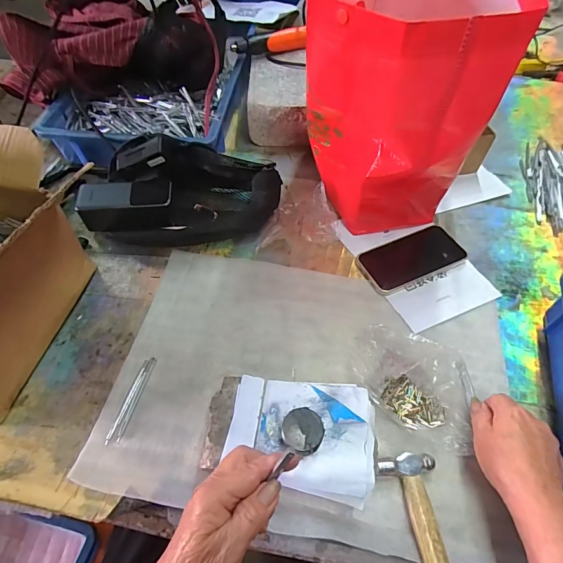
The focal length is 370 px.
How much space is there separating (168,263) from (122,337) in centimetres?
11.7

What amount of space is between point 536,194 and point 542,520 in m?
0.487

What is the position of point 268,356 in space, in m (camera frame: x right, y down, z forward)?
(-0.015, 0.090, 0.437)

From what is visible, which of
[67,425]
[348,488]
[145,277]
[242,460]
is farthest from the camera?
[145,277]

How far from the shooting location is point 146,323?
459 millimetres

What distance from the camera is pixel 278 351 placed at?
0.440 m

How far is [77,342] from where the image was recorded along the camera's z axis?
1.469ft

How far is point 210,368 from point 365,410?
0.181 m

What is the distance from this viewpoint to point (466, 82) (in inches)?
14.19

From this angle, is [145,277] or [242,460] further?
[145,277]

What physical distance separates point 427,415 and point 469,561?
0.415 feet

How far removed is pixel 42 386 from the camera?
1.372 feet

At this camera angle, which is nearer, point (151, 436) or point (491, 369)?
point (151, 436)

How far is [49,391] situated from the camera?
1.359 feet

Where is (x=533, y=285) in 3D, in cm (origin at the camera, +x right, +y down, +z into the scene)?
(33.9, 0.6, 49.4)

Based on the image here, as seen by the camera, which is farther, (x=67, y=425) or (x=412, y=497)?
(x=67, y=425)

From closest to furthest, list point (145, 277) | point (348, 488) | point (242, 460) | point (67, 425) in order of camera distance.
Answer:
point (242, 460), point (348, 488), point (67, 425), point (145, 277)

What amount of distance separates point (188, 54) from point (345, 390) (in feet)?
2.000

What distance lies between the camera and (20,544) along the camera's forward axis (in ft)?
1.767

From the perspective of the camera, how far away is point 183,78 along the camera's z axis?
648mm

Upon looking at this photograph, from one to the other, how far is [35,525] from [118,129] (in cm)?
61.6

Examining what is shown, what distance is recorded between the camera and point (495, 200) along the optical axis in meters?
0.584

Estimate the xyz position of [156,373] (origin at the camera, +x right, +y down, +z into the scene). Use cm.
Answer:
(-14.4, 10.6, 42.4)
